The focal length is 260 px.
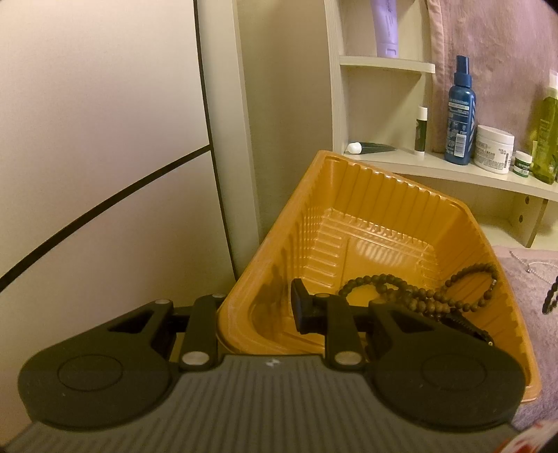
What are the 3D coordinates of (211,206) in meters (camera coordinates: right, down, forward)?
(-0.104, -0.029, 0.441)

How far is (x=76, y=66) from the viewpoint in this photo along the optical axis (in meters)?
0.17

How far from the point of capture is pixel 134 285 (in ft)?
0.99

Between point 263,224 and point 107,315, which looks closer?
point 107,315

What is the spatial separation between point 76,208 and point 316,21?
1.339 ft

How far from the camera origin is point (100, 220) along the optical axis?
0.25 metres

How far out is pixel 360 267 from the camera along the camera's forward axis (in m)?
0.24

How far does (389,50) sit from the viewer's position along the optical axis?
0.25 meters

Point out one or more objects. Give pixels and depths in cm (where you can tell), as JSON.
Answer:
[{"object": "wall panel", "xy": [104, 139], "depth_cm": 23.3}, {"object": "brown bead bracelet", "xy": [418, 299]}, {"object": "orange plastic tray", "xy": [376, 195], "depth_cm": 29.7}, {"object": "pearl necklace", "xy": [534, 267]}, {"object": "pink cloth", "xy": [537, 331]}, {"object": "dark watch", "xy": [470, 331]}]

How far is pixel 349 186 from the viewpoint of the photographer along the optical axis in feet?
0.99

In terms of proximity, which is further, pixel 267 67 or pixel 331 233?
pixel 267 67

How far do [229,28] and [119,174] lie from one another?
0.27 meters

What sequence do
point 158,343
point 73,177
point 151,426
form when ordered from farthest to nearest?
point 73,177
point 158,343
point 151,426

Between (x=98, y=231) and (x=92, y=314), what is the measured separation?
99 millimetres

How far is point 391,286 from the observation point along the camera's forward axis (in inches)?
8.65

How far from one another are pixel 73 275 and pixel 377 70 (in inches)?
18.63

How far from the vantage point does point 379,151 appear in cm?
33.3

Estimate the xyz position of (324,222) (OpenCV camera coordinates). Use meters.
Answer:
(0.060, -0.001, 0.292)
